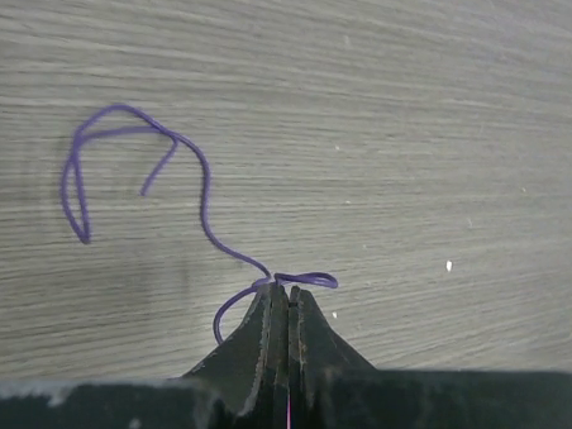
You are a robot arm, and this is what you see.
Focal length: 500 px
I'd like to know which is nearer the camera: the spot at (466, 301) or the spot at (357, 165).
the spot at (357, 165)
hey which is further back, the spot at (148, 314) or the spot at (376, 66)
the spot at (376, 66)
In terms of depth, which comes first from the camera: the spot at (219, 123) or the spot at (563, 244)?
the spot at (219, 123)
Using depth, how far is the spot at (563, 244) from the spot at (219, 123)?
approximately 25.3 cm
